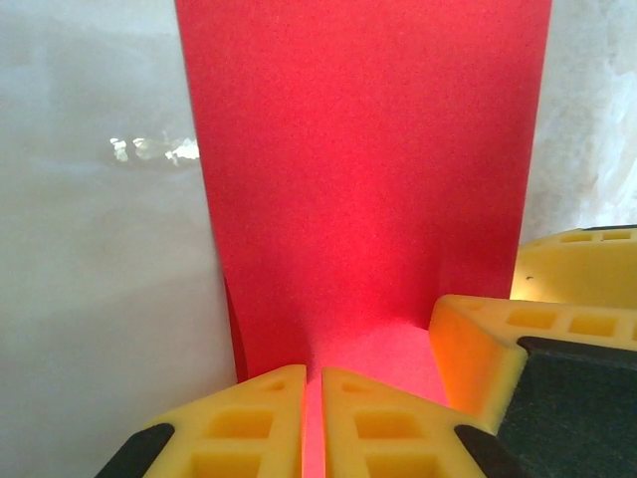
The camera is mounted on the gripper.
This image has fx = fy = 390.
**The spot at (483, 262) or the spot at (482, 434), which one's closer? Format: JSON**
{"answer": "spot at (482, 434)"}

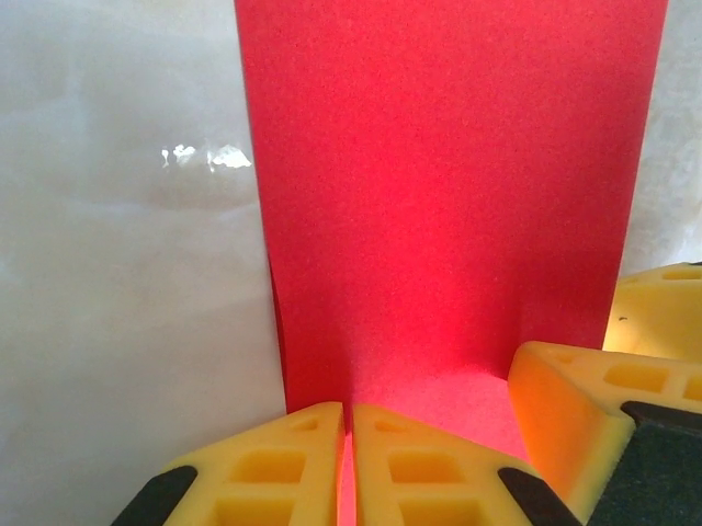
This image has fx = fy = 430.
**The spot at (624, 425) or the spot at (658, 112), which one's closer? Format: JSON**
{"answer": "spot at (624, 425)"}

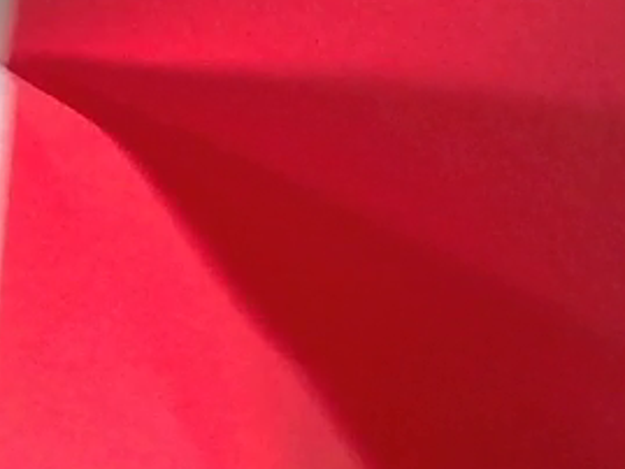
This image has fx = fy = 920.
**The spot at (296, 416) or the spot at (26, 365), which one's closer? Format: JSON**
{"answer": "spot at (296, 416)"}

